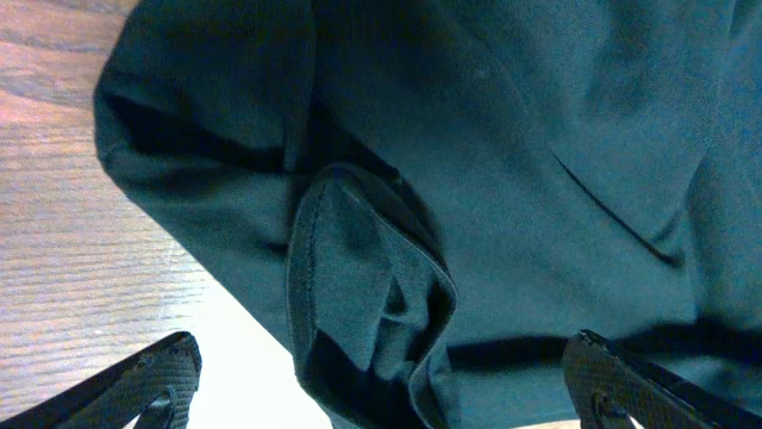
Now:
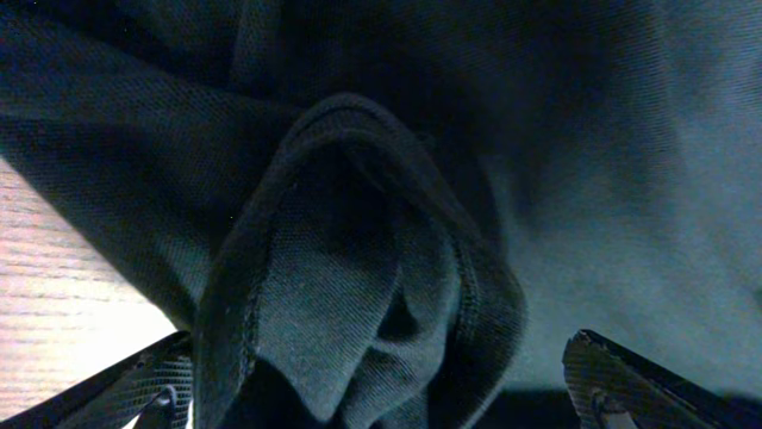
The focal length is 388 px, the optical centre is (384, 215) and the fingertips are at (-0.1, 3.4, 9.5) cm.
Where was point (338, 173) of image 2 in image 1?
[340, 205]
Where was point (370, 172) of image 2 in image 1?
[358, 203]
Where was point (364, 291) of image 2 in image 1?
[373, 275]
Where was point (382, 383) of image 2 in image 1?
[396, 340]
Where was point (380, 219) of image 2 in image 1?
[373, 232]
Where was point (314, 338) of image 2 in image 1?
[348, 310]
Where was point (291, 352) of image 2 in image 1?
[335, 322]
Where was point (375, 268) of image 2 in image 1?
[377, 261]
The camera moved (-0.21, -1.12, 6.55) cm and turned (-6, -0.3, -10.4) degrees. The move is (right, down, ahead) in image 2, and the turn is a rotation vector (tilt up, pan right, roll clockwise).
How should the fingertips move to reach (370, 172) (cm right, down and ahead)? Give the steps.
In image 1: (358, 203)
Lens distortion: small, but the point shifts too little to triangulate reliably
Depth ≈ 9.6 cm
Right of the camera = (x − centre x) × depth ÷ focal length = (370 − 384) × 9.6 ÷ 388 = -0.3 cm
Down from the camera = (y − centre y) × depth ÷ focal length = (172 − 215) × 9.6 ÷ 388 = -1.1 cm
Offset = (right, down, depth) − fingertips = (-0.3, -1.1, 9.6) − (-0.1, 3.4, 9.5) = (-0.2, -4.5, 0.1) cm
Between the fingers? no
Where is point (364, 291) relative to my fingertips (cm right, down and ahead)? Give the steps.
In image 1: (373, 275)
Lens distortion: small
Without the rotation = (373, 275) rotated by (6, 0.3, 10.4) degrees = (368, 231)
Shift in y = 231 − 291 = -60 px
Pixels from centre = 231 − 215 = 16 px
Depth = (focal length × move down − pixels from centre × move ahead) ÷ shift = (388 × (-1.12) − 16 × 6.55) ÷ (-60) = (-434.56 − 104.8) ÷ (-60) = -539.36 ÷ (-60) = 9.0 cm
Right of the camera = (x − centre x) × depth ÷ focal length = (364 − 384) × 9.0 ÷ 388 = -0.5 cm
Down from the camera = (y − centre y) × depth ÷ focal length = (291 − 215) × 9.0 ÷ 388 = 1.8 cm
Offset = (right, down, depth) − fingertips = (-0.5, 1.8, 9.0) − (-0.1, 3.4, 9.5) = (-0.4, -1.6, -0.5) cm
Between the fingers? maybe
